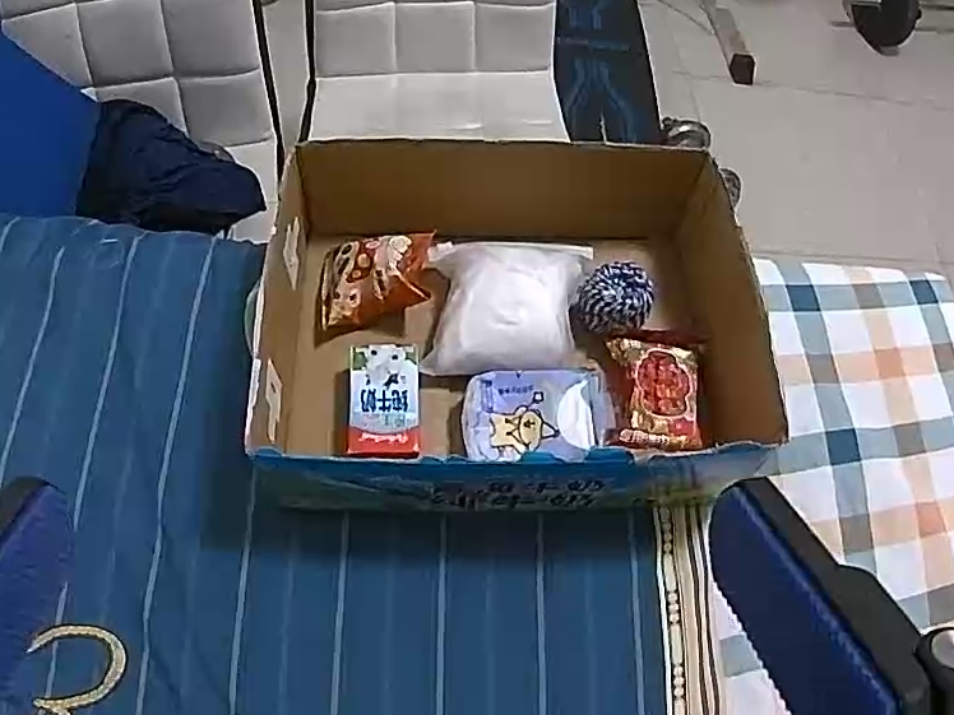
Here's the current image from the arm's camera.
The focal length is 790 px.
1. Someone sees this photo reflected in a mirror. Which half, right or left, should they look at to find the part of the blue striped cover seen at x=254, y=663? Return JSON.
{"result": "right"}
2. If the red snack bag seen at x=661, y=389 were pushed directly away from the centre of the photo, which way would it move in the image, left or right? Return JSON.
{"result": "right"}
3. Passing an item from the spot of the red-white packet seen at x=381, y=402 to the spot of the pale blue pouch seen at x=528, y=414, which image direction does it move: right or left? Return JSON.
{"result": "right"}
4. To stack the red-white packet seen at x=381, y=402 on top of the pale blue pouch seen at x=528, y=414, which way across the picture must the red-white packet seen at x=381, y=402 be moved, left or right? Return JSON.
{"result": "right"}
